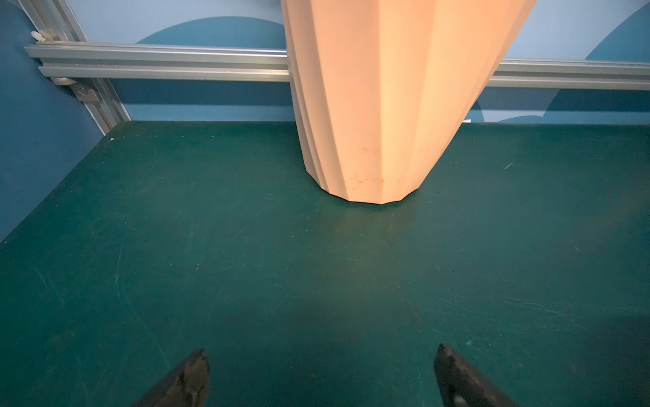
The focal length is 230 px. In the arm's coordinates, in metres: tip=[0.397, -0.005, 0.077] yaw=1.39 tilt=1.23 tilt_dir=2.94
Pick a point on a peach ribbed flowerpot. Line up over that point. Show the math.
Peach ribbed flowerpot: pixel (379, 105)
Spot straight below the gripper: (317, 375)
Gap right in the image ≈ 0.038 m
Gap up in the image ≈ 0.129 m
Image right, in the arm's axes = (cos(yaw), sin(yaw)) = (cos(1.39), sin(1.39)) = (0.180, 0.984)
Image up, in the arm's axes = (-sin(yaw), cos(yaw)) = (-0.984, 0.180)
Move = gap right × image right + gap up × image up = 0.038 × (0.180, 0.984) + 0.129 × (-0.984, 0.180) = (-0.120, 0.061) m
Goal = tip + move = (0.397, -0.005) + (-0.120, 0.061) = (0.277, 0.056) m
Length of the move = √((-0.120)² + 0.061²) = 0.135 m
Already lined up (within 0.02 m)? 0.135 ≥ 0.02, so no
